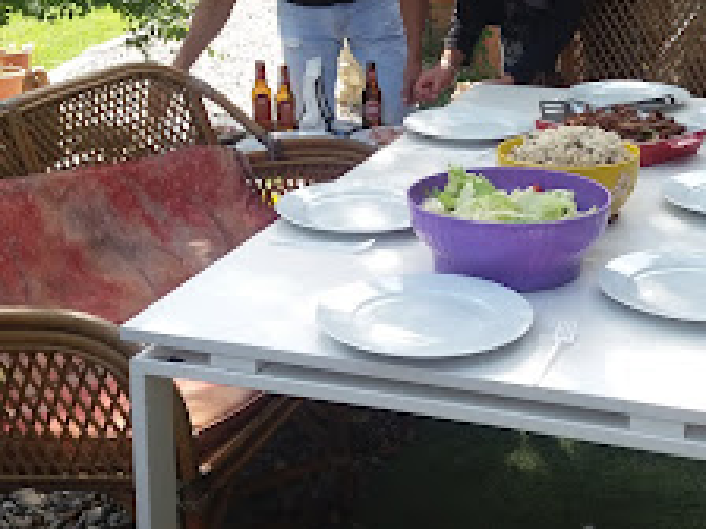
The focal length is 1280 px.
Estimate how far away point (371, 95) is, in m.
3.838
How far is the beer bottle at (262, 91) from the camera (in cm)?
389.8
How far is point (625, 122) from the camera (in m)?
2.729
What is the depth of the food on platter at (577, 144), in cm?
230.3
